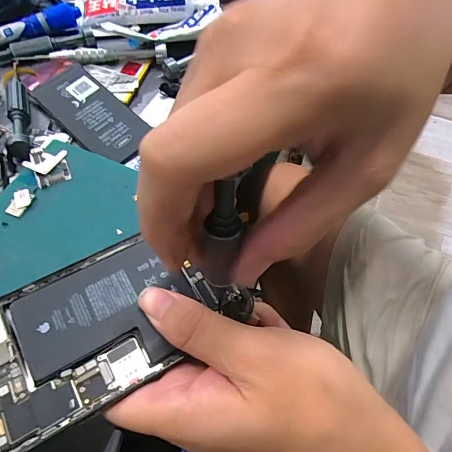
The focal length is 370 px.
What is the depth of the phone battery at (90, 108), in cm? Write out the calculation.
Endpoints: (49, 79), (135, 155)
Actual size ~ 9.3 cm
Size in pixels = sqrt((135 - 49)**2 + (155 - 79)**2) = 115 px
Distance from the camera = focal length * actual size / size in pixels = 370 * 9.3 / 115 = 29.9 cm
